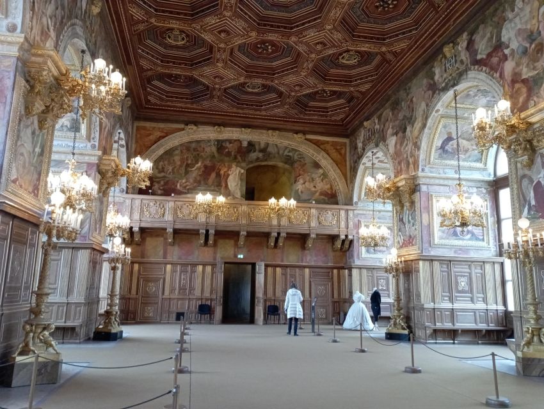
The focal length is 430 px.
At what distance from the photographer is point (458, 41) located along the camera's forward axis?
37.5ft

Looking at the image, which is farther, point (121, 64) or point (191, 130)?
point (191, 130)

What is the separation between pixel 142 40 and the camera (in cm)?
1309

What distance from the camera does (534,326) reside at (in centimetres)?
775

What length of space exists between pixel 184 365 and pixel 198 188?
11.6 m

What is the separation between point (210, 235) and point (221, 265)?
148cm

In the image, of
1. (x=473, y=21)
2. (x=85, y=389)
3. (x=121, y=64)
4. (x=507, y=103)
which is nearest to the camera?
(x=85, y=389)

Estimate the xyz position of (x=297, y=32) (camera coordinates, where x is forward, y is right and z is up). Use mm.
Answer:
(12586, 767, 5083)

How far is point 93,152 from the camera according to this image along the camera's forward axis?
437 inches

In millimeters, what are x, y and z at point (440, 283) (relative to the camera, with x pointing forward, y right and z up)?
(12555, 4957, -2332)

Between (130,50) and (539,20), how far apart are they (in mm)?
10807

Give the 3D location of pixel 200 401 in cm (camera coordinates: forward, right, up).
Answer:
(541, -91, -250)

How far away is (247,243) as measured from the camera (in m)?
18.8

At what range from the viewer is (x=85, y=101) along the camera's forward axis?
7.04 metres

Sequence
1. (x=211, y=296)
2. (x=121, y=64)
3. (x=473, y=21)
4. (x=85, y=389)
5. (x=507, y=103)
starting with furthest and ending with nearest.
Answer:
(x=211, y=296) > (x=121, y=64) > (x=473, y=21) > (x=507, y=103) > (x=85, y=389)

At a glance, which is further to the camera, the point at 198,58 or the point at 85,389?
the point at 198,58

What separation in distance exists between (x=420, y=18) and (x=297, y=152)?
8.83 m

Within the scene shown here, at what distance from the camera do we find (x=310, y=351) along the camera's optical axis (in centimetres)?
1015

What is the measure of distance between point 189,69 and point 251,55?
2.42 meters

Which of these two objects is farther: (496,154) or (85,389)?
(496,154)

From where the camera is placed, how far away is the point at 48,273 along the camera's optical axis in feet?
21.6

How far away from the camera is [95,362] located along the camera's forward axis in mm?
8055

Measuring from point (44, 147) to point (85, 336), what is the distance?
6.11 m
